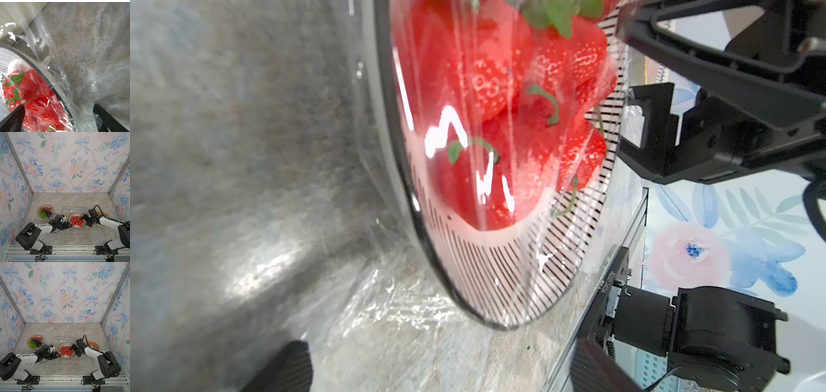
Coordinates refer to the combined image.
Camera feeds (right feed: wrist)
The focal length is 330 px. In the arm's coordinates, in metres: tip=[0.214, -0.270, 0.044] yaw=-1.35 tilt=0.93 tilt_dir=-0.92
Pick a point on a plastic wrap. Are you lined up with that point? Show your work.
Plastic wrap: pixel (401, 303)
Where the gripper would land if lowered vertically: (373, 312)
Gap right in the picture ~ 0.013 m
Gap up in the picture ~ -0.003 m
Picture right, in the arm's axes = (cos(yaw), sin(yaw)) = (cos(-1.35), sin(-1.35)) = (0.219, -0.976)
Picture up, in the arm's axes = (-sin(yaw), cos(yaw)) = (0.976, 0.219)
Move = gap right * picture right + gap up * picture up = 0.013 * (0.219, -0.976) + (-0.003) * (0.976, 0.219) = (0.000, -0.013) m
Goal = tip + move = (0.214, -0.270) + (0.000, -0.013) = (0.214, -0.283) m
Length of the move = sqrt(0.000**2 + (-0.013)**2) = 0.013 m
Lined up (within 0.02 m)? 0.013 < 0.02, so yes
